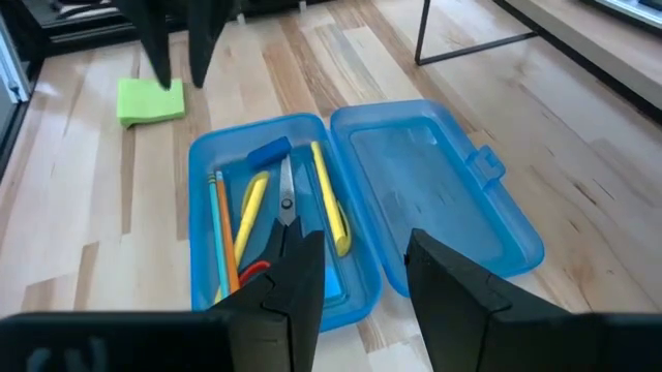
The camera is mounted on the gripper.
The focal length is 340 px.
[request] Forward distance along the approach axis, fingertips to the orange pencil?
[A] 0.30 m
[B] 0.18 m
[C] 0.11 m
[reply] B
[request] How far apart sideways are the gripper tips and the orange pencil, and in what direction?
[A] right: 0.11 m
[B] left: 0.11 m
[reply] B
[request] Measure the gap from the fingertips to the blue eraser seen at (272, 153).
[A] 0.14 m
[B] 0.27 m
[reply] B
